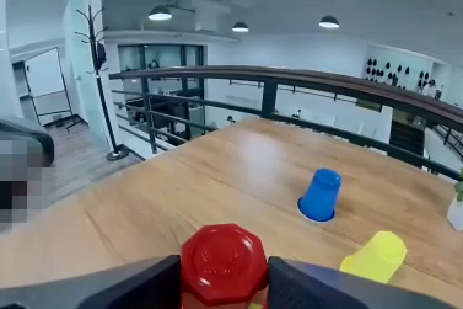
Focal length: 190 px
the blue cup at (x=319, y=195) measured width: 5.7 centimetres
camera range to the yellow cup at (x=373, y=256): 17.4 centimetres
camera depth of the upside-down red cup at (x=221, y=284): 8.2 centimetres
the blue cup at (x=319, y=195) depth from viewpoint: 29.1 centimetres
